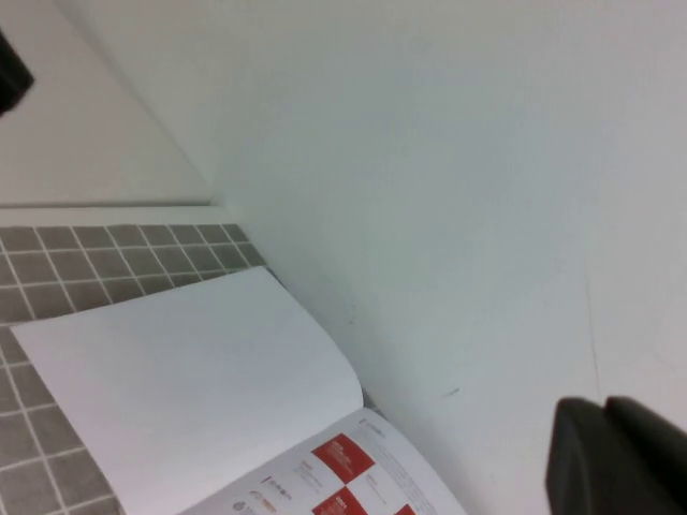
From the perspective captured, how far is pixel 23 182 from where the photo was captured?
2.529 ft

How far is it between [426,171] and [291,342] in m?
0.249

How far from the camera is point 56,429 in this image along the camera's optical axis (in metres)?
0.539

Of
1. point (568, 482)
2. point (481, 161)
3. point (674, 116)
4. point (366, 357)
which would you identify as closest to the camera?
point (568, 482)

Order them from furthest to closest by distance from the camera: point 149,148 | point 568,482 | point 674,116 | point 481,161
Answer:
point 149,148
point 481,161
point 674,116
point 568,482

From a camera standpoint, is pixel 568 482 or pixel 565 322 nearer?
pixel 568 482

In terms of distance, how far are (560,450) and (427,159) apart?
20.61 inches

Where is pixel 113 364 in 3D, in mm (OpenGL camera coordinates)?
(-207, -84, -595)

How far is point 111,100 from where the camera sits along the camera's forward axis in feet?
3.272

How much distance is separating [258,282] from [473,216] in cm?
29.8

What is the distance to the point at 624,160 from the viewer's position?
1.558ft

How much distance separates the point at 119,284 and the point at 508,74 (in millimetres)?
459

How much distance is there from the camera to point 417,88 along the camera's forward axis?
0.608m

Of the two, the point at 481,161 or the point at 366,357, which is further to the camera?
the point at 366,357

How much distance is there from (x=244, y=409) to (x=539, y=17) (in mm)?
428

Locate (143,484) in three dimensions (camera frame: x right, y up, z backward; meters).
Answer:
(-0.157, -0.170, -0.522)

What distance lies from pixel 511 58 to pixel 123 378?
0.431 metres

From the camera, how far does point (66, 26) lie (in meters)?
1.099

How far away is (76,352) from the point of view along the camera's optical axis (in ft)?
1.921

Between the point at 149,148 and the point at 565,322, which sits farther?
the point at 149,148

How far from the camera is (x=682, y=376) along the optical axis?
0.474 meters

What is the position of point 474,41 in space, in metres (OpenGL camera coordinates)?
(0.112, 0.193, -0.550)

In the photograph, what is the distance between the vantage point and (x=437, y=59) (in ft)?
1.914
